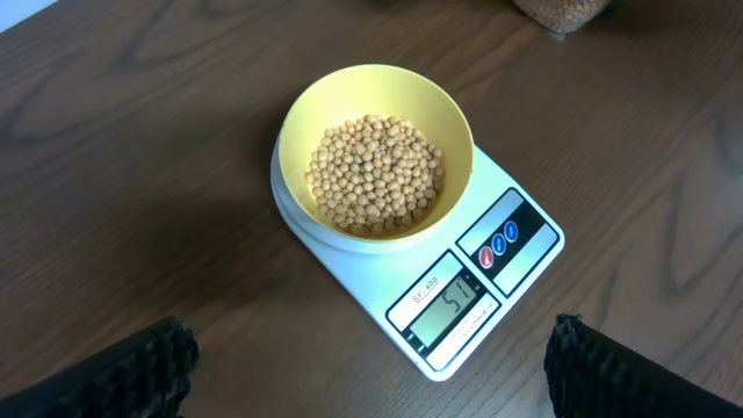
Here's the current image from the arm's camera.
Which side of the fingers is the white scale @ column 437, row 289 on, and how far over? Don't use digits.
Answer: Right by four centimetres.
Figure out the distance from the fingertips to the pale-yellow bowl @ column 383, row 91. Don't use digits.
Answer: Twenty-one centimetres.
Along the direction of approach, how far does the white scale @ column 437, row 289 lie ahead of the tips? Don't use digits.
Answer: Fifteen centimetres.
